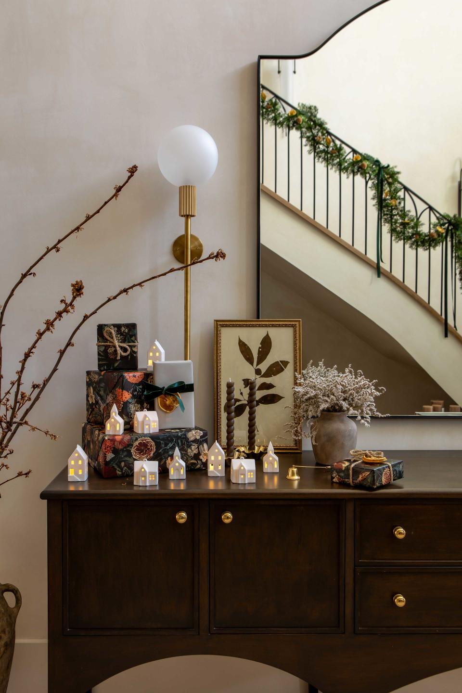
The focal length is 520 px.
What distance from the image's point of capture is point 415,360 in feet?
6.28

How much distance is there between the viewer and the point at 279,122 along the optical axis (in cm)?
192

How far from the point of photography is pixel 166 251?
1938 mm

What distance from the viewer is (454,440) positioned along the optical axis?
1954 mm

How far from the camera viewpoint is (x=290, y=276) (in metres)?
1.93

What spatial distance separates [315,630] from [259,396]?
2.51 ft

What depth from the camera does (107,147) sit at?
1.93m

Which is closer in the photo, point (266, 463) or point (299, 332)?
point (266, 463)

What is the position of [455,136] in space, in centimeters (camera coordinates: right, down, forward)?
(83, -77, 192)

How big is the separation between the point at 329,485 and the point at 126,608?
25.4 inches

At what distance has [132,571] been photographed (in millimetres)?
1418

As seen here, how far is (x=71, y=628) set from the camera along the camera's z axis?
1406 mm

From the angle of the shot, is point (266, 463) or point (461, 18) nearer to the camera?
point (266, 463)

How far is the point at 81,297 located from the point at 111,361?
0.36 meters

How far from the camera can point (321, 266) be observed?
6.33ft

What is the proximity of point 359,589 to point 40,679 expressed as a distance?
1.30 m

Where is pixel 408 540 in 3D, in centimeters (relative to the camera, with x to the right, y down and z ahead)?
(48, 53, 141)

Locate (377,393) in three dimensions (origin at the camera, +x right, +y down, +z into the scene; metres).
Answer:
(0.47, 0.15, 1.66)

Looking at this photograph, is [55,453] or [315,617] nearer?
[315,617]

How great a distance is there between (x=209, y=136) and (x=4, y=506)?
153 centimetres

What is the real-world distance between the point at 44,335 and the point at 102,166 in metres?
0.66
